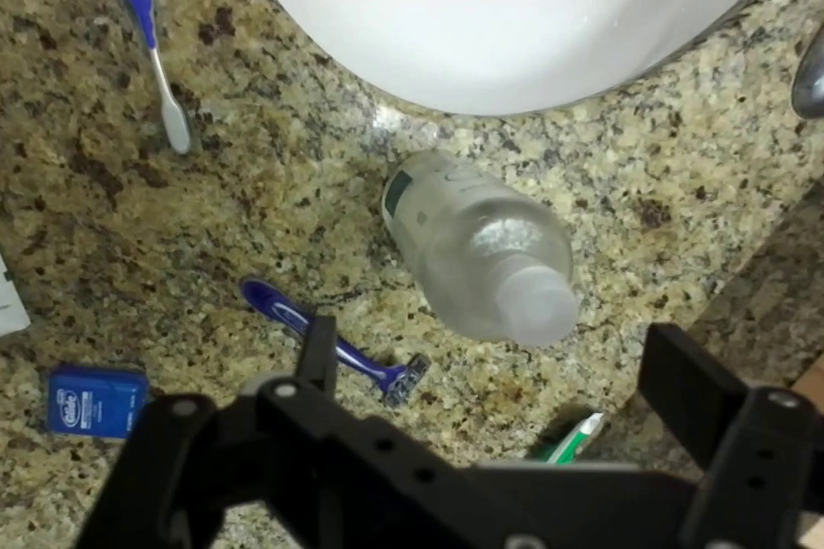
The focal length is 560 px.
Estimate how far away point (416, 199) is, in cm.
24.6
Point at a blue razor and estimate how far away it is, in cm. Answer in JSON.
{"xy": [356, 359], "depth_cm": 33.2}
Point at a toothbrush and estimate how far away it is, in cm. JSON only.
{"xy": [164, 95], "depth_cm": 27.0}
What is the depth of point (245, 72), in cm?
28.7
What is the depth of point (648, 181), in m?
0.340
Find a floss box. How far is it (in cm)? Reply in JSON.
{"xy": [97, 402], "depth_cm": 32.0}
